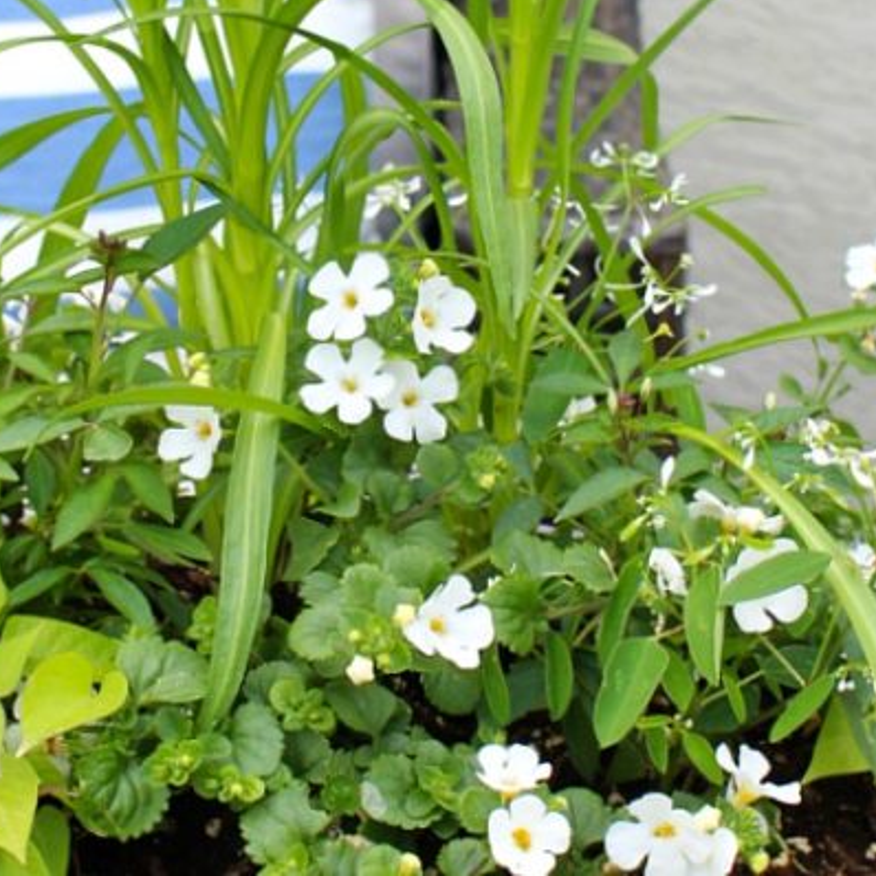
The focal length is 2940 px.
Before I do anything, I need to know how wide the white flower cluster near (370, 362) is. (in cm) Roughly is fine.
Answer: 6 centimetres
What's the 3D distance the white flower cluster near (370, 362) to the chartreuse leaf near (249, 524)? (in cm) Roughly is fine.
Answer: 7 centimetres
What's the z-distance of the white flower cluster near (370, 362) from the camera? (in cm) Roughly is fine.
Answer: 91 centimetres
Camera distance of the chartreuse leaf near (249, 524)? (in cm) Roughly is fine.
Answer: 88 centimetres
